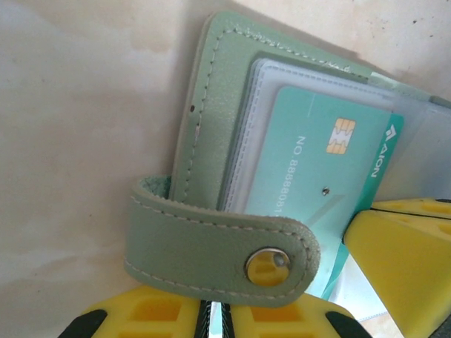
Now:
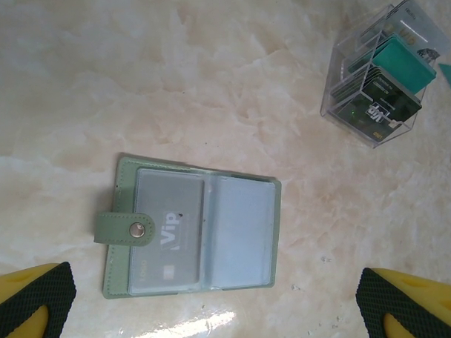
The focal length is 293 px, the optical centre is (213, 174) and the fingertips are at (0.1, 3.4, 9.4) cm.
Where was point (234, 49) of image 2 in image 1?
out of view
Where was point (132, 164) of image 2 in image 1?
[243, 39]
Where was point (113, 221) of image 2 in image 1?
[188, 239]
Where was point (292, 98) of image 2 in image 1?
out of view
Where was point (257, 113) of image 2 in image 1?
out of view
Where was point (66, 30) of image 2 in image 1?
out of view
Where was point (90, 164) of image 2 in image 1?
[133, 22]
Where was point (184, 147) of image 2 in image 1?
[371, 21]
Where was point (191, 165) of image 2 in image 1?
[371, 65]
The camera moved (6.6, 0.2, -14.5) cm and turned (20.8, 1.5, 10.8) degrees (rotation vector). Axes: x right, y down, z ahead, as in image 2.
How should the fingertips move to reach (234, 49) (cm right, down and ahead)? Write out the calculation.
Same point in image 1: out of view, so can't triangulate
Estimated depth ≈ 28.0 cm
Right of the camera ≈ 2.0 cm
Down from the camera ≈ -12.1 cm
Offset = (right, down, depth) - fingertips = (2.0, -12.1, 28.0) - (0.1, 3.4, 9.4) = (1.9, -15.5, 18.6) cm
Between the fingers? no
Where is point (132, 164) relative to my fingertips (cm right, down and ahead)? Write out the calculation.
Same point in image 1: (243, 39)
Lens distortion: small
Without the rotation = (243, 39) rotated by (-20.8, -1.5, -10.8) degrees = (219, 151)
Shift in x = 219 - 132 = 87 px
Pixels from centre = 219 - 213 = 6 px
Depth = (focal length · move right - pixels from centre · move ahead) / shift = (293 · 6.6 - 6 · (-14.5)) / 87 = (1933.8 - (-87)) / 87 = 2020.8 / 87 = 23.2 cm
Right of the camera = (x - centre x) · depth / focal length = (132 - 213) · 23.2 / 293 = -6.4 cm
Down from the camera = (y - centre y) · depth / focal length = (164 - 174) · 23.2 / 293 = -0.8 cm
Offset = (right, down, depth) - fingertips = (-6.4, -0.8, 23.2) - (0.1, 3.4, 9.4) = (-6.5, -4.2, 13.8) cm
Between the fingers? no
